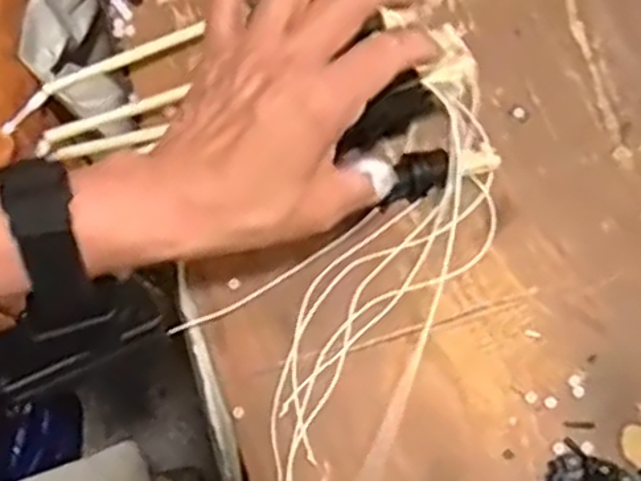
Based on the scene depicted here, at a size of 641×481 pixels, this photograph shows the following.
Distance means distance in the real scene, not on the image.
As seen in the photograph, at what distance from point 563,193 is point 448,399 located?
0.12m

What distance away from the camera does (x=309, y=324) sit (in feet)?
1.43

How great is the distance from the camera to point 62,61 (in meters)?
0.73

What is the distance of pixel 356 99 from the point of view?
361 mm

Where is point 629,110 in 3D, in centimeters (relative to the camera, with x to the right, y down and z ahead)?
(16.3, -6.7, 48.4)

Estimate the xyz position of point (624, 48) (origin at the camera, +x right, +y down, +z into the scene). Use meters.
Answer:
(0.162, -0.102, 0.494)

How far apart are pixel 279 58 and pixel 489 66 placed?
16.8 centimetres

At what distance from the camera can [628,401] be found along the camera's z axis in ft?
1.41

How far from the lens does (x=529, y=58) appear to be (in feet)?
1.61

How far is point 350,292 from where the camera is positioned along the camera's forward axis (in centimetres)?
44.3

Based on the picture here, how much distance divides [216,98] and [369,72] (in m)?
0.06

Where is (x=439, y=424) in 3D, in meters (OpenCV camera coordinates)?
(0.058, 0.090, 0.429)

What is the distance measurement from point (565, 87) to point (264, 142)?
21.0cm

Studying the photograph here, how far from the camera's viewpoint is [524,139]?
477 millimetres

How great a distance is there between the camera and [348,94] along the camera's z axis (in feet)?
1.18

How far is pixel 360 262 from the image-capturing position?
449 mm

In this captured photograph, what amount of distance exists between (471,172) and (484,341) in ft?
0.28
